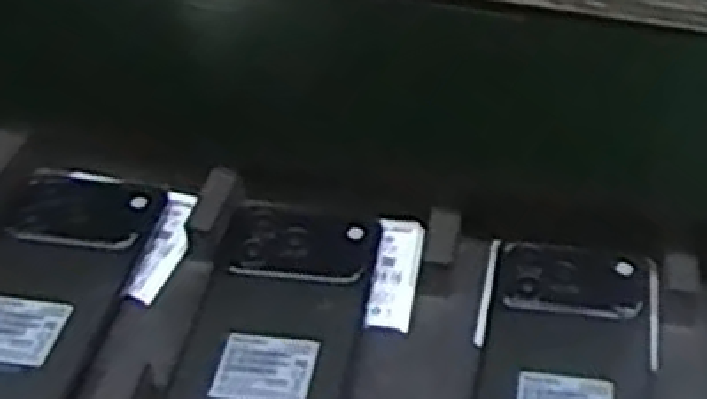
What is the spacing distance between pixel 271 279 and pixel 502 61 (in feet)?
1.208

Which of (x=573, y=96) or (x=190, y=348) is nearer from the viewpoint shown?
(x=190, y=348)

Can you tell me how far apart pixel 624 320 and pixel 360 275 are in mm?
127

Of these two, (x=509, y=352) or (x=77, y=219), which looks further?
(x=77, y=219)

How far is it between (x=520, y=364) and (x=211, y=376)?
134 mm

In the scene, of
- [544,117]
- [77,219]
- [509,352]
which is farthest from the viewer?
[544,117]

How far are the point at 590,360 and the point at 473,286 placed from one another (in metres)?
0.075

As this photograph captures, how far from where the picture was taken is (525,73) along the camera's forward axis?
83.2 centimetres

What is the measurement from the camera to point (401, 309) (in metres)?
0.529

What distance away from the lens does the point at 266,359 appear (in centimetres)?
49.2

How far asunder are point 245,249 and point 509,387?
14.7 cm

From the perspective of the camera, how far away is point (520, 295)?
1.689ft

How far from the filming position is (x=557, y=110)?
83.2 centimetres

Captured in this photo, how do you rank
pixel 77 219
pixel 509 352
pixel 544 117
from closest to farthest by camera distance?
pixel 509 352
pixel 77 219
pixel 544 117

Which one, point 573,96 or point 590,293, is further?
point 573,96

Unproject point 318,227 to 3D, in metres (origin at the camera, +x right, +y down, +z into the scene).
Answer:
(-0.017, 0.014, 0.547)

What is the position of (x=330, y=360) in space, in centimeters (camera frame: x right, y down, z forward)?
(-0.9, 7.1, 49.5)

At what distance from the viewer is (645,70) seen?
829 mm

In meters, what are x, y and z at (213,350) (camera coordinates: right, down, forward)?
(-0.061, 0.066, 0.501)

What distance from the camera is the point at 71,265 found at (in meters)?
0.539

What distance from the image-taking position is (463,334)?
51.5 cm

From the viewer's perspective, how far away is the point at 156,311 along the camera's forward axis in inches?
20.79

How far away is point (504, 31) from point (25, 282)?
436 millimetres
